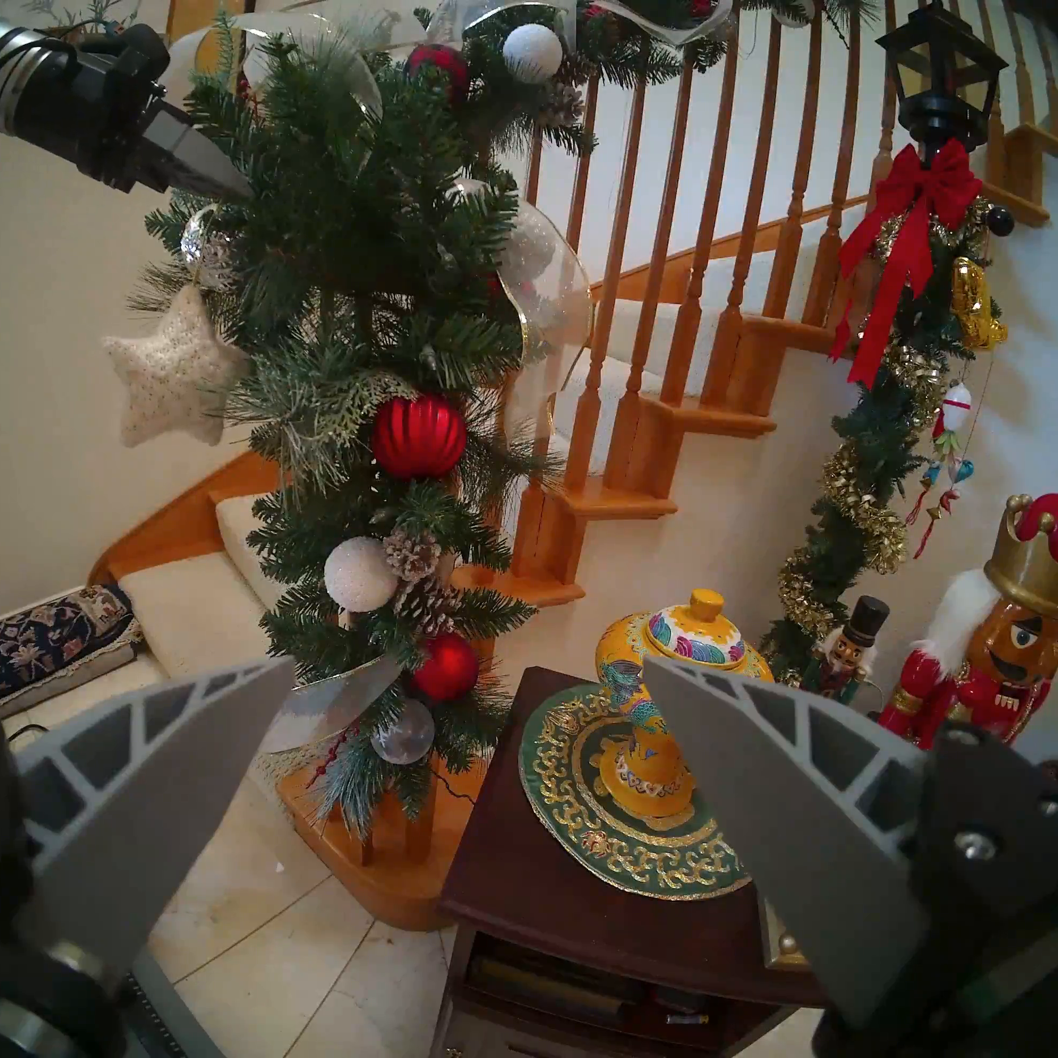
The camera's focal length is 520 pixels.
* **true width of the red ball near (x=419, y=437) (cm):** 7
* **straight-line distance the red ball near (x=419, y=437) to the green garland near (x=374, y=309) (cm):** 12
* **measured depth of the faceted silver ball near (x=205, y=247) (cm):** 41
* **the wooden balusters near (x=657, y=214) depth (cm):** 89
